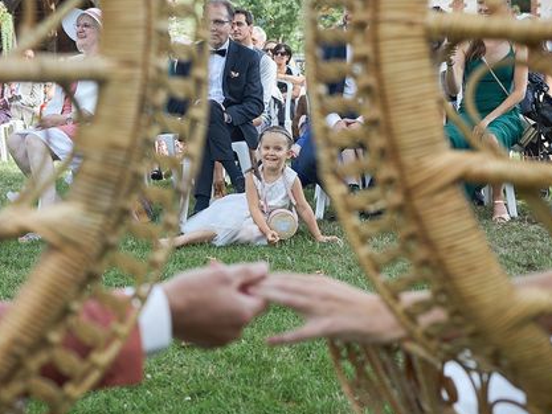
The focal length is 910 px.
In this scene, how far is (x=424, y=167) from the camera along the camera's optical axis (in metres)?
1.00

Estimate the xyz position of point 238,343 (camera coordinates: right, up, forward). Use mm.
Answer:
(-148, -543, 3630)

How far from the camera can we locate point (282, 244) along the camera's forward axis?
581 cm

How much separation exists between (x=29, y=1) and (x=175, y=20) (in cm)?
27

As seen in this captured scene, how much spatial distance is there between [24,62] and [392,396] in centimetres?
74

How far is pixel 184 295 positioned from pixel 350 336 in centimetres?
26

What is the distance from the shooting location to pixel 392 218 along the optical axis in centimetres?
107

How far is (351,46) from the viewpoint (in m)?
1.05

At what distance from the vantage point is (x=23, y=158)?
19.0 ft

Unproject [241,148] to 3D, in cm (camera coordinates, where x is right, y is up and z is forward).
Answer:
(-27, 46, 714)

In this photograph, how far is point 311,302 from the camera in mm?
1255

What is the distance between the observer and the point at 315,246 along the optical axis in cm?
569

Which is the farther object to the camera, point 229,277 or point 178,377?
point 178,377

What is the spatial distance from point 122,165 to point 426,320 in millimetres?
423

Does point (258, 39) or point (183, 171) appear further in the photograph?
point (258, 39)

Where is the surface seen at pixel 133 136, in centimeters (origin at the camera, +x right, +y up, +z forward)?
(-16, 8, 99)

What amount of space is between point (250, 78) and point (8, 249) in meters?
2.36

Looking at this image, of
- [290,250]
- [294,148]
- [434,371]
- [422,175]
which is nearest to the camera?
[422,175]

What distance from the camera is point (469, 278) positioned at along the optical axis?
101 centimetres

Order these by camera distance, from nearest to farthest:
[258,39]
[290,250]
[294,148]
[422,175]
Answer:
[422,175]
[290,250]
[294,148]
[258,39]

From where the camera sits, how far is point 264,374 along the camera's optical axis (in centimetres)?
327

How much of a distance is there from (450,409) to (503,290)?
406 mm

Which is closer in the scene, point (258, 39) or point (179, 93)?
point (179, 93)
